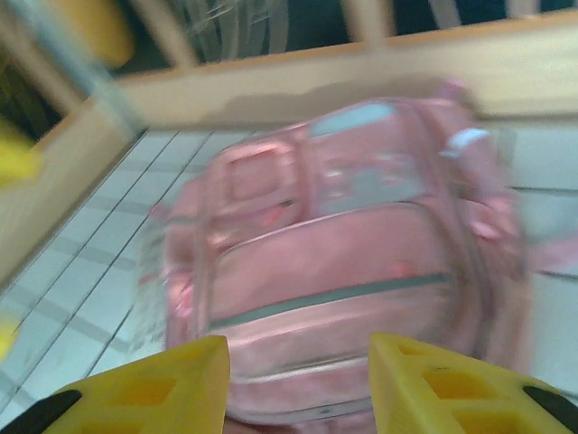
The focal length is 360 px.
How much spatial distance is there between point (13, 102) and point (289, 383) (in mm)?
728

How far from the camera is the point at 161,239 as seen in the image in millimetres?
537

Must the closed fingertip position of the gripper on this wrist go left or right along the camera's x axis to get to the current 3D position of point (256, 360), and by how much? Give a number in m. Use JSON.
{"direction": "left", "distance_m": 0.029}

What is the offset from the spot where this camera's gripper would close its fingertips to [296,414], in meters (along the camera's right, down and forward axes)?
(0.004, 0.110, 0.172)

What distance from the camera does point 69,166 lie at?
0.750 m

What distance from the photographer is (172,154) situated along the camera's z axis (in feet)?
2.271

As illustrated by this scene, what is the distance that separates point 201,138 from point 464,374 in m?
0.680

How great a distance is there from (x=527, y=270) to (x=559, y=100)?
0.787 feet

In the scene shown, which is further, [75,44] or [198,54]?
[75,44]

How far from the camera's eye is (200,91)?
2.203ft

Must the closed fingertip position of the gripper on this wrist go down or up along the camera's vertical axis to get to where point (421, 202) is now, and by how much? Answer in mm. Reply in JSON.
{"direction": "up", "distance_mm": 52}

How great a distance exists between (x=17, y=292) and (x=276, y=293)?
52.0cm

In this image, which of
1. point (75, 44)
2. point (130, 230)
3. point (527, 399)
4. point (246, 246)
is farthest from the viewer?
point (75, 44)

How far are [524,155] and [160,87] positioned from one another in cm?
64.1

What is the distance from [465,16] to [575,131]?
0.588ft

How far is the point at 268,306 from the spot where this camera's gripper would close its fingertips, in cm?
22.2

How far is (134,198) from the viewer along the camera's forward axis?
64.1 centimetres

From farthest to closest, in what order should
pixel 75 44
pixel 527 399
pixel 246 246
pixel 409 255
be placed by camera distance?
1. pixel 75 44
2. pixel 246 246
3. pixel 409 255
4. pixel 527 399

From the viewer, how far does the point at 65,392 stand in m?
0.064

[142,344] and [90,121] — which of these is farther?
[90,121]

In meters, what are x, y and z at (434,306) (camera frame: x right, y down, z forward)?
(0.113, 0.066, 0.275)

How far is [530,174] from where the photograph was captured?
38.3 cm

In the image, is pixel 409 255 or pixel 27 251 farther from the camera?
pixel 27 251

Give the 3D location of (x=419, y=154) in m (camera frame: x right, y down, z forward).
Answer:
(0.144, -0.073, 0.390)

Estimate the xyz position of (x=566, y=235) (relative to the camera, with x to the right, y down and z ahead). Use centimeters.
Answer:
(26.0, 1.4, 33.0)

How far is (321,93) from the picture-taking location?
556 mm

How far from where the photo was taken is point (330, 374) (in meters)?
0.262
